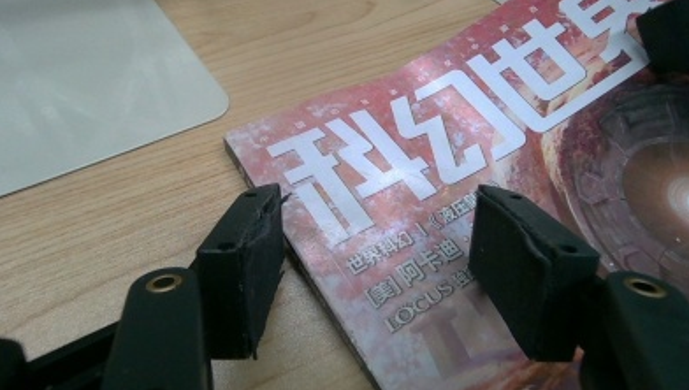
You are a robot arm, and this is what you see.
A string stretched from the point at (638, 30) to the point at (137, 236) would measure 18 centimeters.
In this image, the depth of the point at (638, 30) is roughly 14 centimeters.
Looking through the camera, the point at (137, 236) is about 11 centimeters away.
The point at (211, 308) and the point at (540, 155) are 11 centimeters apart.
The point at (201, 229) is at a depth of 11 centimeters.
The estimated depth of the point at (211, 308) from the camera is 7 centimeters.
